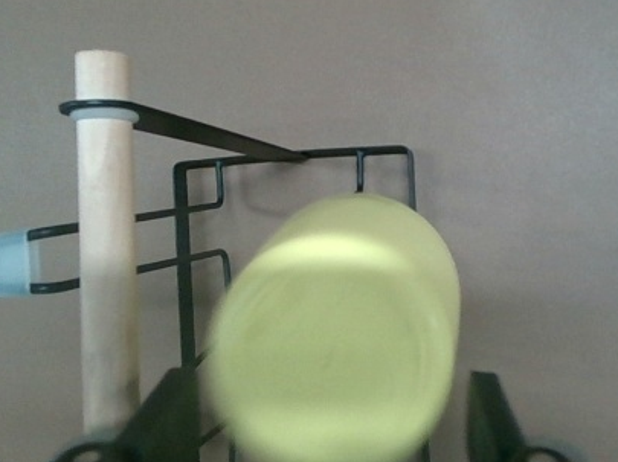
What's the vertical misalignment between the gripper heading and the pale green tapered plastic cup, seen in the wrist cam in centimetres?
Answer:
up 2.8 cm
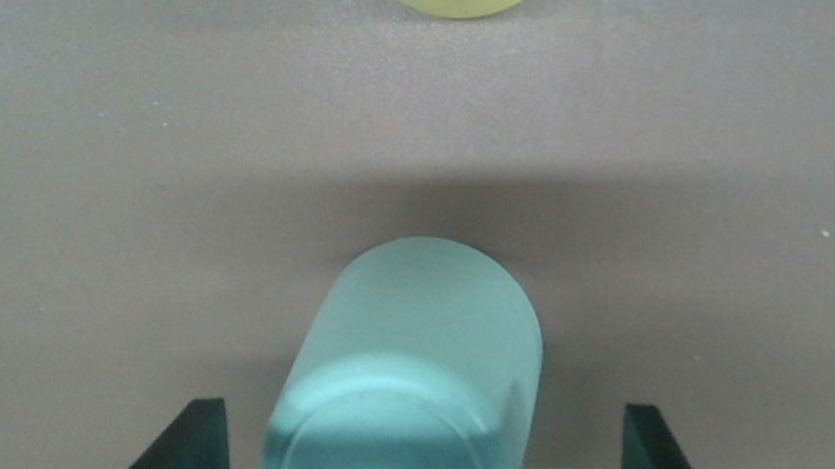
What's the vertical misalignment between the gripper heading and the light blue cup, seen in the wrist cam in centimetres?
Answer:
up 1.6 cm
